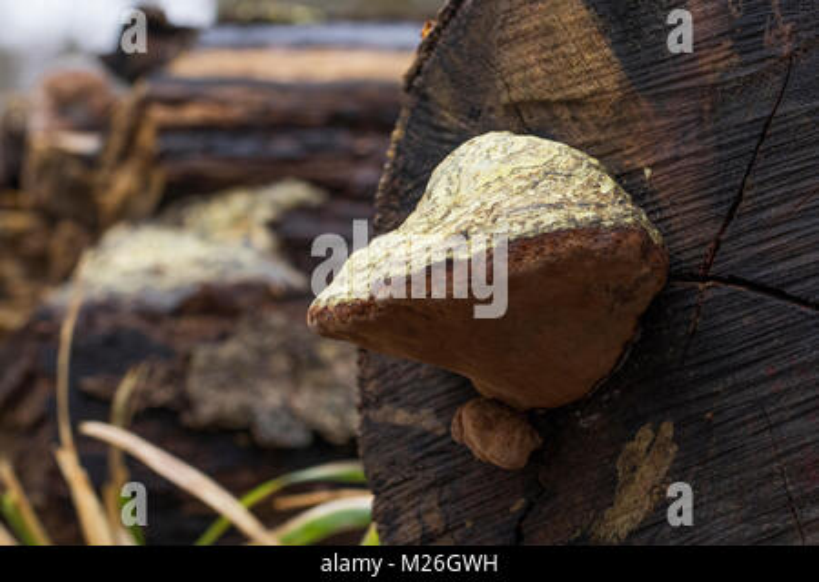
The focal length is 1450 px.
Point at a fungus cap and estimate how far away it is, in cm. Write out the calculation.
Position in the image: (541, 271)
Endpoints: (308, 315), (661, 242)
Size in the image = sqrt((661 - 308)^2 + (315 - 242)^2) = 360 px
Actual size: about 11.5 cm
Distance from the camera = focal length * actual size / size in the image = 1450 * 11.5 / 360 = 46.3 cm
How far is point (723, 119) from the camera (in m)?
0.496
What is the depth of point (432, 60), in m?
0.548
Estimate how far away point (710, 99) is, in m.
0.498
